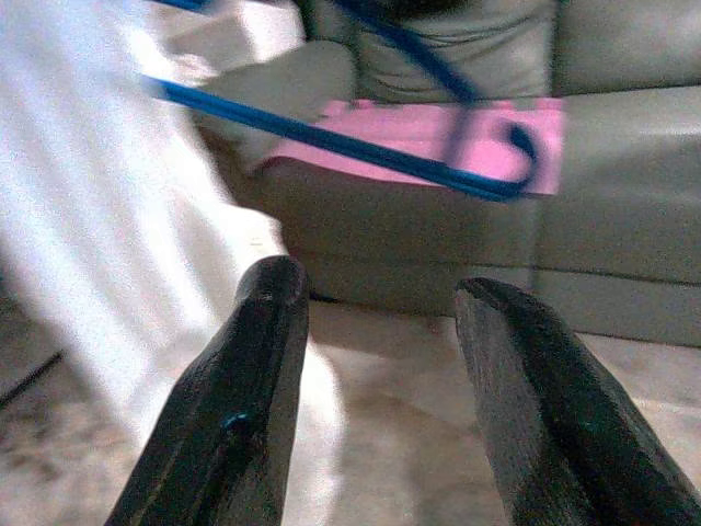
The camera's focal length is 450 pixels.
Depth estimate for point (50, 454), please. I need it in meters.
Roughly 0.900m from the viewpoint.
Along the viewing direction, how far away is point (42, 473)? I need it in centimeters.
It's roughly 87.0cm from the lens.
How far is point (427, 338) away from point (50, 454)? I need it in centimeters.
The distance is about 81.9cm.
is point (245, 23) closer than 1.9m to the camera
Yes.
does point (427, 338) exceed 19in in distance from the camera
Yes.
